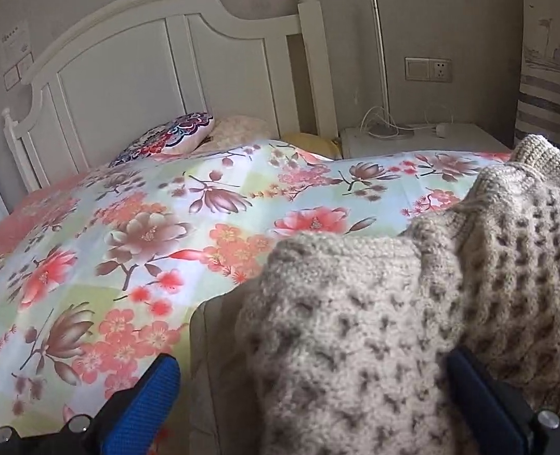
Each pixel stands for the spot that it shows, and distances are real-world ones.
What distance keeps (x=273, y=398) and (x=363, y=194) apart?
1.040ft

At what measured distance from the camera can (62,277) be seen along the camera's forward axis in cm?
24.8

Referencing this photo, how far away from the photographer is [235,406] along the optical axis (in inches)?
3.47

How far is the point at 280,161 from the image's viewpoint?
44.5 centimetres

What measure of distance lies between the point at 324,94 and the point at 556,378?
1.074 m

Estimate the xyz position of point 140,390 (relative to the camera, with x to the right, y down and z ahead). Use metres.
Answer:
(-0.045, 0.049, 0.084)

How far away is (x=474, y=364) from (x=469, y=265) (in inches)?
1.85

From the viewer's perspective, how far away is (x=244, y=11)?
91.2 centimetres

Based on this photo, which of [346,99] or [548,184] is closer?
[548,184]

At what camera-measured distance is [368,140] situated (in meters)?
0.951

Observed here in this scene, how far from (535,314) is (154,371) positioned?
0.456 feet

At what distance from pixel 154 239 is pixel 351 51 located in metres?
0.972

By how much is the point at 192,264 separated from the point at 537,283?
0.241 meters

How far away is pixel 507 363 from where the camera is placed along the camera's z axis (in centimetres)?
8.6

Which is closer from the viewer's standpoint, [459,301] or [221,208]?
[459,301]

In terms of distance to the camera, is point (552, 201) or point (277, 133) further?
point (277, 133)

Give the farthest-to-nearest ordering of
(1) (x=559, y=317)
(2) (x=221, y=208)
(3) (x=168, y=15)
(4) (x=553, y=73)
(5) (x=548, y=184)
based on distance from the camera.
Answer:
(3) (x=168, y=15)
(4) (x=553, y=73)
(2) (x=221, y=208)
(5) (x=548, y=184)
(1) (x=559, y=317)

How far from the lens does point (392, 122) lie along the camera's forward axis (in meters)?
1.048

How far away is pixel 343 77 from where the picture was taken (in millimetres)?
1005

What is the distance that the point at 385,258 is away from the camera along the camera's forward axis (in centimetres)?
10.6

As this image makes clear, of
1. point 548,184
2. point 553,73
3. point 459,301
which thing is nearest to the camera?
point 459,301

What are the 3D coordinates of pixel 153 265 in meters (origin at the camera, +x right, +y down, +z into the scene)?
(-0.106, 0.029, 0.252)

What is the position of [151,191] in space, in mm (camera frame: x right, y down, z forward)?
(-146, -44, 344)
